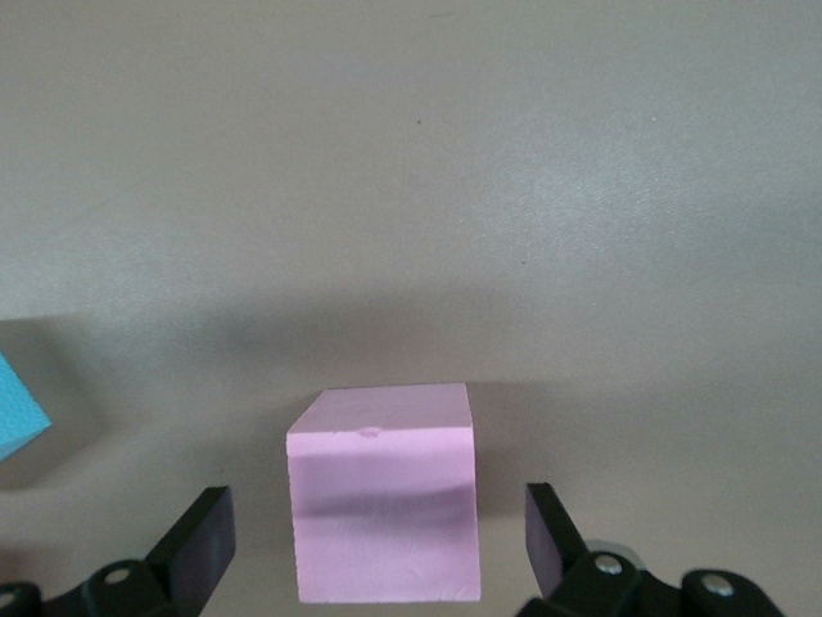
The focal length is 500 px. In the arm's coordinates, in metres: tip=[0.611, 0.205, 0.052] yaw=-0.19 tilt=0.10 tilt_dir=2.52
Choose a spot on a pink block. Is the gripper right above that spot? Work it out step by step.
Pink block: pixel (380, 489)
Spot straight below the gripper: (381, 491)
Error right in the image ≈ 0.001 m
Error up in the image ≈ 0.001 m
Image right, in the arm's axes = (cos(yaw), sin(yaw)) = (cos(-0.19), sin(-0.19)) = (0.982, -0.189)
Image up, in the arm's axes = (-sin(yaw), cos(yaw)) = (0.189, 0.982)
Move = error right × image right + error up × image up = 0.001 × (0.982, -0.189) + 0.001 × (0.189, 0.982) = (0.001, 0.001) m
Target = tip + move = (0.611, 0.205) + (0.001, 0.001) = (0.612, 0.206) m
Distance to move = √(0.001² + 0.001²) = 0.001 m
Lined up (within 0.02 m)? 0.001 < 0.02, so yes
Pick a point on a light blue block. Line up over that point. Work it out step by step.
Light blue block: pixel (19, 410)
Spot straight below the gripper: (381, 491)
Error right in the image ≈ -0.171 m
Error up in the image ≈ 0.012 m
Image right, in the arm's axes = (cos(yaw), sin(yaw)) = (cos(-0.19), sin(-0.19)) = (0.982, -0.189)
Image up, in the arm's axes = (-sin(yaw), cos(yaw)) = (0.189, 0.982)
Move = error right × image right + error up × image up = -0.171 × (0.982, -0.189) + 0.012 × (0.189, 0.982) = (-0.166, 0.044) m
Target = tip + move = (0.611, 0.205) + (-0.166, 0.044) = (0.445, 0.249) m
Distance to move = √((-0.166)² + 0.044²) = 0.172 m
Lined up before the move (within 0.02 m)? 0.172 ≥ 0.02, so no
